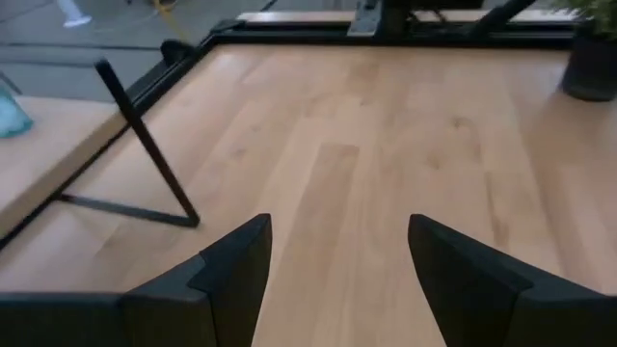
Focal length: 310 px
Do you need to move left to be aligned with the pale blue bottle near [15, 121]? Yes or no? yes
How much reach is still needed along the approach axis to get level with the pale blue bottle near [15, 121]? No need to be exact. 11 cm
